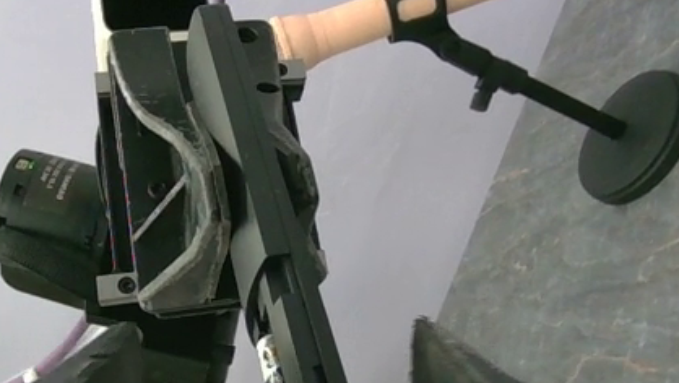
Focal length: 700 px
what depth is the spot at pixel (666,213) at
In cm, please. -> 54.1
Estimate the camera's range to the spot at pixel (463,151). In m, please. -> 0.871
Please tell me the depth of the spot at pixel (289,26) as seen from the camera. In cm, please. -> 53.0
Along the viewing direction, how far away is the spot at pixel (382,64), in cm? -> 84.4
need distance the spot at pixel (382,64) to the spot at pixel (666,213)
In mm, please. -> 396
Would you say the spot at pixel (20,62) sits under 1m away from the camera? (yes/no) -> Yes
